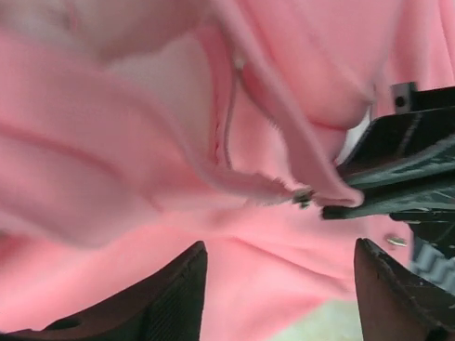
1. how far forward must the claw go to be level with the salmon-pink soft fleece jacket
About 4.7 centimeters
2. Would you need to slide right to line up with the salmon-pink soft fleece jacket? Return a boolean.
False
